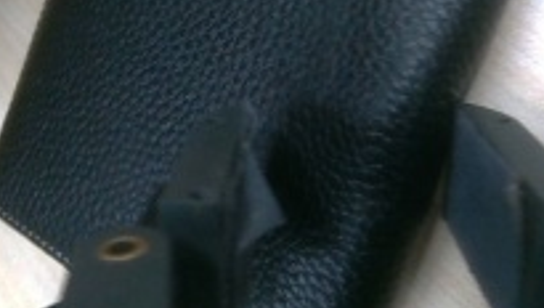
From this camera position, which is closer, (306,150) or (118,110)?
(306,150)

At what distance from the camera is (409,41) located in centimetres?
9.8

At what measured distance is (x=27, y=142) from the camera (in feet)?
0.476

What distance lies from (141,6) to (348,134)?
0.199 feet

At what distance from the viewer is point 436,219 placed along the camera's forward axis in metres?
0.099

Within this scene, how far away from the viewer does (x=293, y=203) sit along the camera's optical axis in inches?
3.72

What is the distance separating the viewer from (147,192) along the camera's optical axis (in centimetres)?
11.1

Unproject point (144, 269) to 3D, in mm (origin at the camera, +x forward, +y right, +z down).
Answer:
(66, -14, 13)

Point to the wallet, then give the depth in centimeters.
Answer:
(269, 33), 9.9 centimeters

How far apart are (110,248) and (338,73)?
5.6cm

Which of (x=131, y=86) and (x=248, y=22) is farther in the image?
(x=131, y=86)

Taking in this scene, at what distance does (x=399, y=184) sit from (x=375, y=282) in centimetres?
2.6

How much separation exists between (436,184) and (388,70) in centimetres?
2.1

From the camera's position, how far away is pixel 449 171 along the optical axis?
0.090 m

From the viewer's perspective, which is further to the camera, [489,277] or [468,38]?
[468,38]

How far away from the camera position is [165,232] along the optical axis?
0.073m

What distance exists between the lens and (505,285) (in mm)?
73

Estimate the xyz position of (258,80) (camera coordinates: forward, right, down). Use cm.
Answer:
(9.9, -0.2, -1.3)
